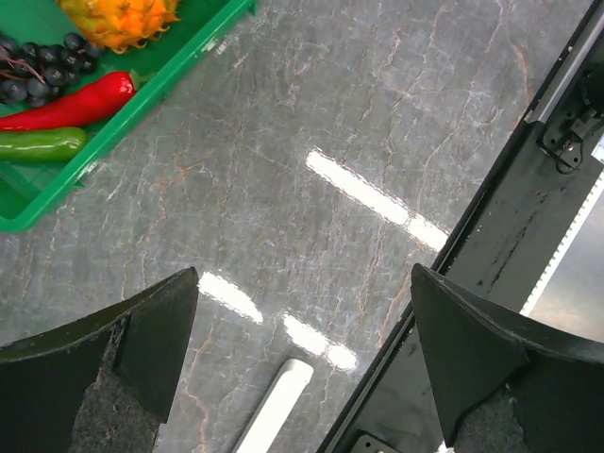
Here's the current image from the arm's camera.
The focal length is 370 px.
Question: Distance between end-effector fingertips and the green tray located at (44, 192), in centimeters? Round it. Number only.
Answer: 28

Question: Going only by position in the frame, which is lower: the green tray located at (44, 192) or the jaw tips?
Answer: the jaw tips

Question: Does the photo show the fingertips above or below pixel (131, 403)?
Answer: above

